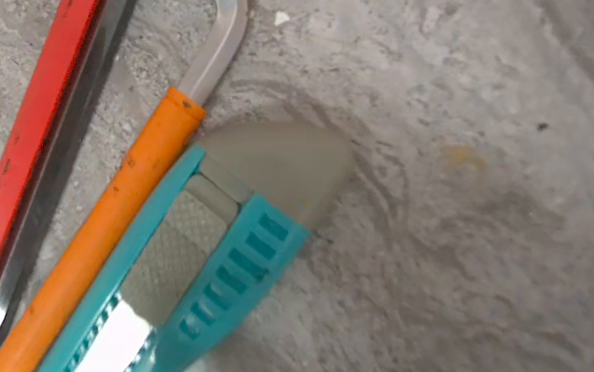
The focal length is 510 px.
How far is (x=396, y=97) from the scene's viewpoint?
0.129 metres

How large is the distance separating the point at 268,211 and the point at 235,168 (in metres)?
0.012

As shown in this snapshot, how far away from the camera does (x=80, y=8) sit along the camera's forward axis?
126 mm

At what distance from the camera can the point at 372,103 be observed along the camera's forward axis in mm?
130

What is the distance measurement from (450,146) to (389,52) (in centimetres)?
2.4

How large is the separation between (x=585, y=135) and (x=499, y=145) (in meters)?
0.016

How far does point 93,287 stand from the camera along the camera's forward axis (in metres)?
0.123

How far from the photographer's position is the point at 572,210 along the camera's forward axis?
12.7 centimetres

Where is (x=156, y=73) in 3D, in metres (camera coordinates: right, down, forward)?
(-0.039, -0.029, 0.134)

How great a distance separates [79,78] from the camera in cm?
12.6

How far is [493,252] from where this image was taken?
12.8 cm

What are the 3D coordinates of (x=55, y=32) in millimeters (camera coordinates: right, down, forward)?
(-66, -39, 126)

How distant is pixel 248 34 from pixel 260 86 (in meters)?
0.013

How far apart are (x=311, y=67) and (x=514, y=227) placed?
55mm

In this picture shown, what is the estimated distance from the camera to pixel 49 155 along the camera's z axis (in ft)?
0.416

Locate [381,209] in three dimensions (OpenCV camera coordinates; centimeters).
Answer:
(1.8, 0.5, 13.0)

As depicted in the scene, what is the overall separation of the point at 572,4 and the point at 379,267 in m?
0.068

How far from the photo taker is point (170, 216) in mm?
116
